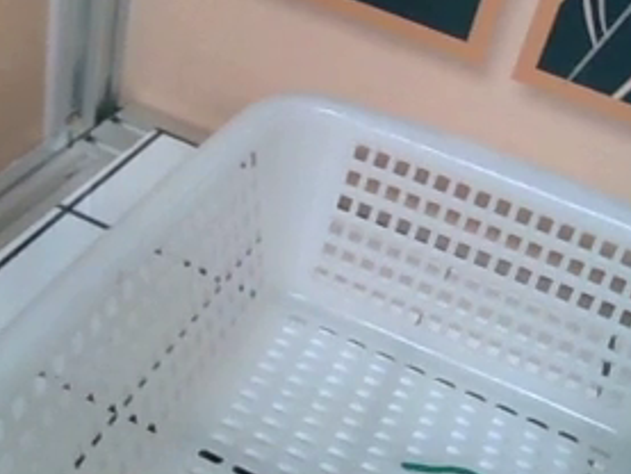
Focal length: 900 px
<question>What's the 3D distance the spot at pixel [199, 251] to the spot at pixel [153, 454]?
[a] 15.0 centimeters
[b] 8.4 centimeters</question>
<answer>[b] 8.4 centimeters</answer>
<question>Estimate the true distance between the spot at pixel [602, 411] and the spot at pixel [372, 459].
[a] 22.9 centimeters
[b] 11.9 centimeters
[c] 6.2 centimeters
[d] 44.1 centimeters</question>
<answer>[b] 11.9 centimeters</answer>
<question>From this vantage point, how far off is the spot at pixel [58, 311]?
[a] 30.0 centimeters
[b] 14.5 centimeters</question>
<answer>[a] 30.0 centimeters</answer>
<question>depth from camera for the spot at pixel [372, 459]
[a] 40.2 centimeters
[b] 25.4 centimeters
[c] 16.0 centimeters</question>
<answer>[a] 40.2 centimeters</answer>
